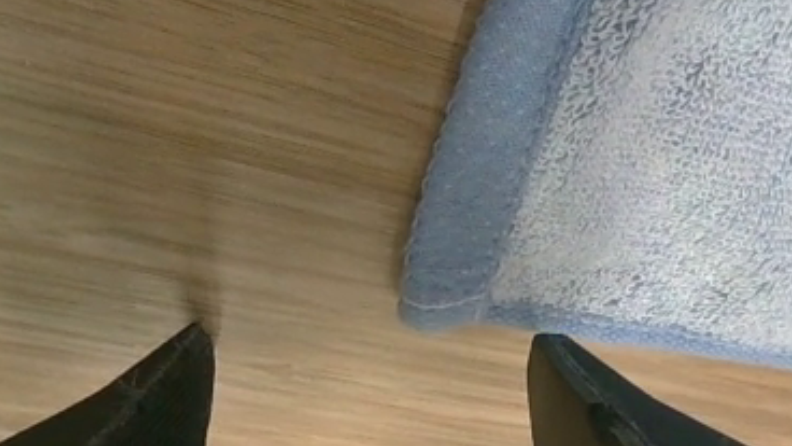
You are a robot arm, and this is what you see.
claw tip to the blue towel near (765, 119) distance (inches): 3.0
